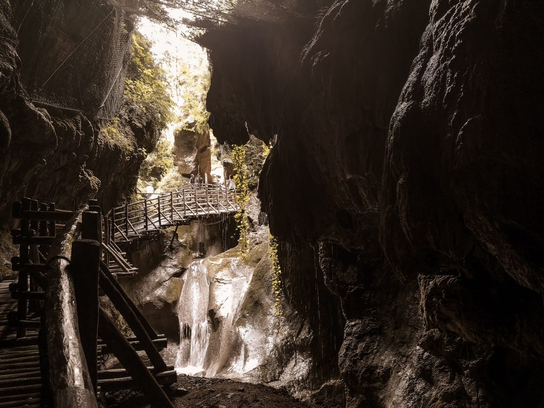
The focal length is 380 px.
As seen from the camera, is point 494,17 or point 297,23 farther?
point 297,23

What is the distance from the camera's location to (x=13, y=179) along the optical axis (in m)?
9.49

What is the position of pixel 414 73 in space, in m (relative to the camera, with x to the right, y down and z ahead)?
(1.51, -1.38, 3.99)

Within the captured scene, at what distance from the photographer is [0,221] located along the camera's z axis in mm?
10484

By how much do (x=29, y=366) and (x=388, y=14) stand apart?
18.7 ft

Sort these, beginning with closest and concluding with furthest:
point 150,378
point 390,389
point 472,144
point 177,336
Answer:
1. point 472,144
2. point 150,378
3. point 390,389
4. point 177,336

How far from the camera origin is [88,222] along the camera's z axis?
13.1 feet

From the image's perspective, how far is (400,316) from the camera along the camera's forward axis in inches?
259

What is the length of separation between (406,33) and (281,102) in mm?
3430

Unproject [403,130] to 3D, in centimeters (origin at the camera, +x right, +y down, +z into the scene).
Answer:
(131, -73, 375)

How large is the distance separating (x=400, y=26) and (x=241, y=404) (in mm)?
7548

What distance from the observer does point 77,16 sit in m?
8.52

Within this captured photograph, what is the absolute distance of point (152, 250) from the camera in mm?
18531

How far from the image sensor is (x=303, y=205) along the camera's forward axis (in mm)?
7000

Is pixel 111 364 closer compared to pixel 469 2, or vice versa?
pixel 469 2

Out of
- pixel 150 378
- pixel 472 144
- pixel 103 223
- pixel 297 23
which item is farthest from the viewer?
pixel 103 223

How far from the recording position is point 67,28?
8.62 meters

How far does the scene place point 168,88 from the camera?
54.5 feet

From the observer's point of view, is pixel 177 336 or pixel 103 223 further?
pixel 177 336

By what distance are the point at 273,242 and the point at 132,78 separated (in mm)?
9624

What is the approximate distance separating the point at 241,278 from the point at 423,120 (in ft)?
36.8

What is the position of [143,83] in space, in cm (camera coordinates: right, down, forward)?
(-535, -501, 1566)

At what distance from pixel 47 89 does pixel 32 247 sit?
18.7ft
